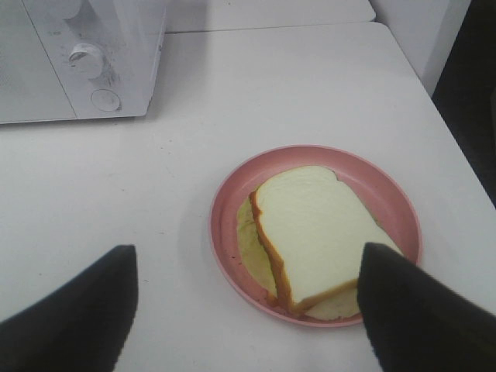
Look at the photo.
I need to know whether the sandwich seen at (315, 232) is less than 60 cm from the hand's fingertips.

Yes

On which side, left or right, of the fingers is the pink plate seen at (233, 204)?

Left

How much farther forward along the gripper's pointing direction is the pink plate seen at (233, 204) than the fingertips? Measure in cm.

28.3 cm

